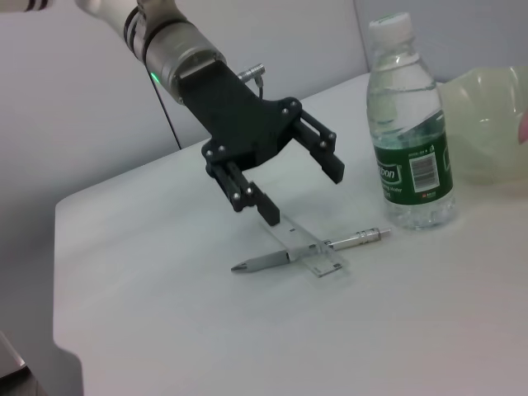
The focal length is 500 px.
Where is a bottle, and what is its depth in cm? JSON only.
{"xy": [404, 105], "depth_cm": 39.1}
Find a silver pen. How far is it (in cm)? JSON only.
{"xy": [371, 235], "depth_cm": 44.2}
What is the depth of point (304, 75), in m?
0.901
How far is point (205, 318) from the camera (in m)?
0.418
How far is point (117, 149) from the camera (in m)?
0.824
